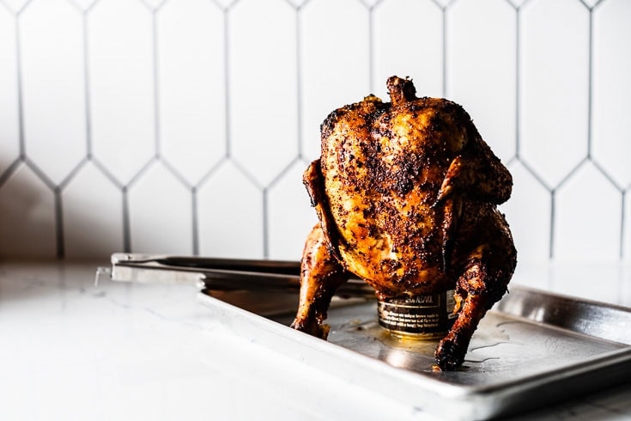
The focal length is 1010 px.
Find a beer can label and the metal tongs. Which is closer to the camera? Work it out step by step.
Beer can label: at (418, 314), depth ≈ 85.2 cm
Metal tongs: at (219, 273), depth ≈ 94.0 cm
Compare the depths: 85.2 < 94.0
Closer: beer can label
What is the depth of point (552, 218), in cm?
125.0
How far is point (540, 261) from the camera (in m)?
1.253
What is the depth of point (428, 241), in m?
0.776
